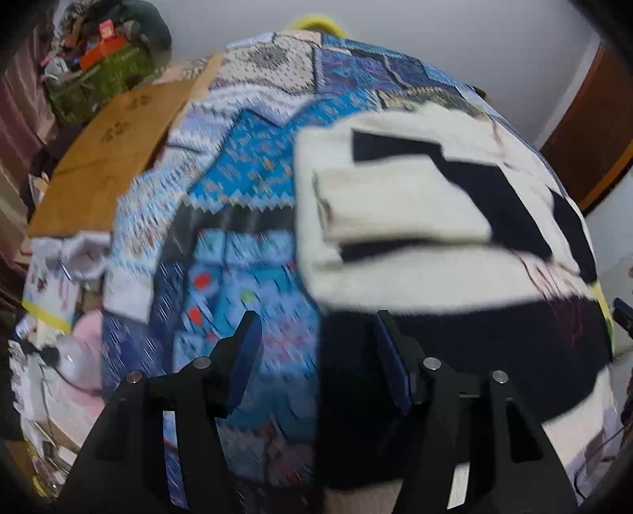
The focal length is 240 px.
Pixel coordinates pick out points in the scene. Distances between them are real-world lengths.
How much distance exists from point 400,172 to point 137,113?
0.583 meters

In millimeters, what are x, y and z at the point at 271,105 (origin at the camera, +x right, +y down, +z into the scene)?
(-82, -272, 376)

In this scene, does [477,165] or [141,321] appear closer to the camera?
[141,321]

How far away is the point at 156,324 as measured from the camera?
168 millimetres

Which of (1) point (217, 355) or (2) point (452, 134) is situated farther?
(2) point (452, 134)

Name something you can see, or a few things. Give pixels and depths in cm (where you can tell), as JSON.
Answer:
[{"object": "brown cardboard sheet", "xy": [115, 158]}, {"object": "blue patchwork quilt", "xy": [245, 186], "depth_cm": 22.7}, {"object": "sweater", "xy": [415, 285], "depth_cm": 14.4}, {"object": "cream sleeve", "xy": [396, 206], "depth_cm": 16.7}]

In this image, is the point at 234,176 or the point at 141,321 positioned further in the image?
the point at 234,176

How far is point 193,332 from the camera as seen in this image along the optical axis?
0.169 m

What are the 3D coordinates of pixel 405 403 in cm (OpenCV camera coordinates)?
(3.0, 5.0, 6.7)

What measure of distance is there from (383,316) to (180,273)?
0.555ft

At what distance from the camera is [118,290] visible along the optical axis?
169mm

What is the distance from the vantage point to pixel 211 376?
0.232 ft

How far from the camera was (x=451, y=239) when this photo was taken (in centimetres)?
15.7

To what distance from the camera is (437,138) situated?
9.19 inches

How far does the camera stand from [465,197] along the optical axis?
179 mm

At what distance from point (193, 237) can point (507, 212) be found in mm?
290

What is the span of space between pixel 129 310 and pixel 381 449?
0.219m

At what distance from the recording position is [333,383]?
0.391 ft
